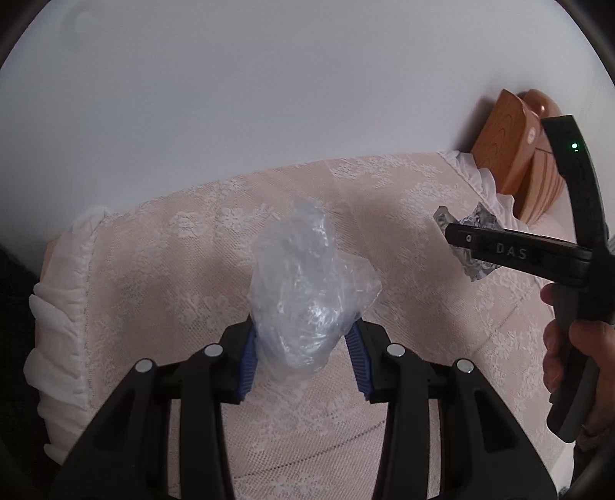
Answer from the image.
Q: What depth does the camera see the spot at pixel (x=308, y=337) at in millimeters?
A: about 101 mm
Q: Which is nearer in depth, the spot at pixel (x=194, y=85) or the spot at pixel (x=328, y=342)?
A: the spot at pixel (x=328, y=342)
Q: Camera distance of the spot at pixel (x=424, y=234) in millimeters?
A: about 251 mm
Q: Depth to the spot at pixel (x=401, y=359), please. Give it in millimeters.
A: about 71 mm
